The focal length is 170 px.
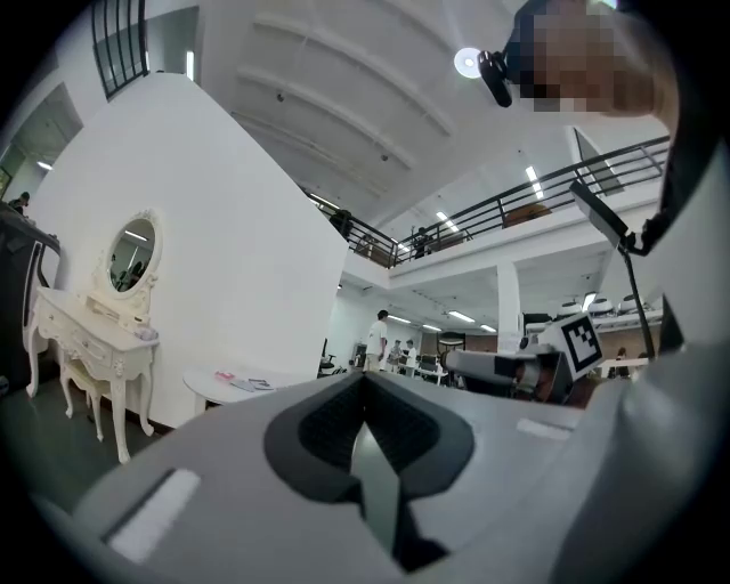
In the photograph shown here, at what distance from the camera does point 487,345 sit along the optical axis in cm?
517.5

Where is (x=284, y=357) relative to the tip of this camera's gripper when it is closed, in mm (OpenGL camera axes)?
(-600, -452, -1089)

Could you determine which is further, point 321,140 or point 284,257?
point 321,140

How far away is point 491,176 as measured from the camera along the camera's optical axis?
3.433 metres

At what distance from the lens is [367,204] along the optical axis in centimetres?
580.4

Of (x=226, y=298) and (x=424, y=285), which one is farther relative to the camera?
(x=424, y=285)

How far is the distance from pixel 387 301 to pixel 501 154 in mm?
4716

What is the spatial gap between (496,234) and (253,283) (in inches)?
111.39

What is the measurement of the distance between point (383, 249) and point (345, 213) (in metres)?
1.240

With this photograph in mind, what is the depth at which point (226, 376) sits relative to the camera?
721 mm

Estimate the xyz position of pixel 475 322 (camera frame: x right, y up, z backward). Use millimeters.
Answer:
(3477, -965, -4756)

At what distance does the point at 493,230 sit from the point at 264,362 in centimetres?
390.3

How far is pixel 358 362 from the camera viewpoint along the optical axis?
4277mm

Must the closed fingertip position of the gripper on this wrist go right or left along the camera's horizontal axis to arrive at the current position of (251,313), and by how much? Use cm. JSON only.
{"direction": "left", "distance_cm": 81.4}

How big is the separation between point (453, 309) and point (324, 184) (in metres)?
5.781

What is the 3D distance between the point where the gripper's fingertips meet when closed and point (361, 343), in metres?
4.539

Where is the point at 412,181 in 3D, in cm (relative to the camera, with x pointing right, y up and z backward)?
(140.2, 309.1, -430.6)

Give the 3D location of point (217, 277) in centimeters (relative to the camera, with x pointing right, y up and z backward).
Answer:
(-103.8, 9.6, -102.0)

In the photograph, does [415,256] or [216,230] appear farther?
[415,256]

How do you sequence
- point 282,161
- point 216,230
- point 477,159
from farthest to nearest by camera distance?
point 282,161
point 477,159
point 216,230

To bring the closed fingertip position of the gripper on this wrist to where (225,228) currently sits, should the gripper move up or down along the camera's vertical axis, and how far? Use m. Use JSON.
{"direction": "up", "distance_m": 0.533}

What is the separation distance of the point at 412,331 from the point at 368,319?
227.0cm

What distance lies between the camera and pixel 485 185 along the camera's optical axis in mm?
3746

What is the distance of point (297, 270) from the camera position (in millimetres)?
1352

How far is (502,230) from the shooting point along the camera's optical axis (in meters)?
1.871

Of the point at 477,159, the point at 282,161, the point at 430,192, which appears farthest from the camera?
the point at 282,161

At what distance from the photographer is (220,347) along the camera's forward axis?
0.973 meters
